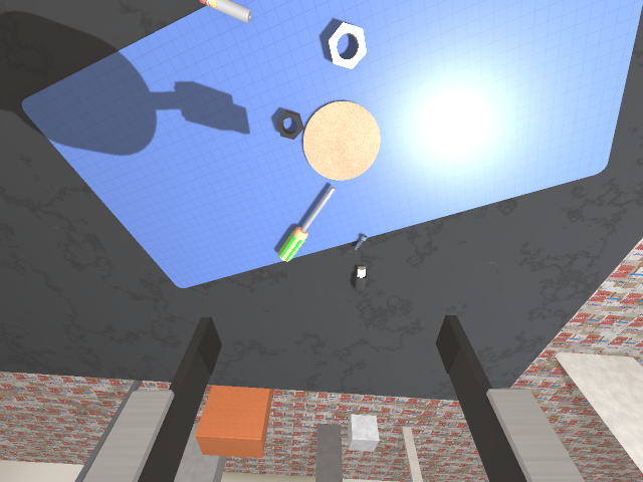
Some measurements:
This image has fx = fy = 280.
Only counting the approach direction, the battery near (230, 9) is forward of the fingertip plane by 238 mm.
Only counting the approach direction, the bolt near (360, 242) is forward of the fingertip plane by 234 mm.
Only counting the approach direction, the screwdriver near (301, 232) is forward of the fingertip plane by 226 mm.
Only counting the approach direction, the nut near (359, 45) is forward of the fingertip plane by 229 mm.
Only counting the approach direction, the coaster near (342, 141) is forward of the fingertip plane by 241 mm.
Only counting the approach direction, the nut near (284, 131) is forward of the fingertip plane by 235 mm.
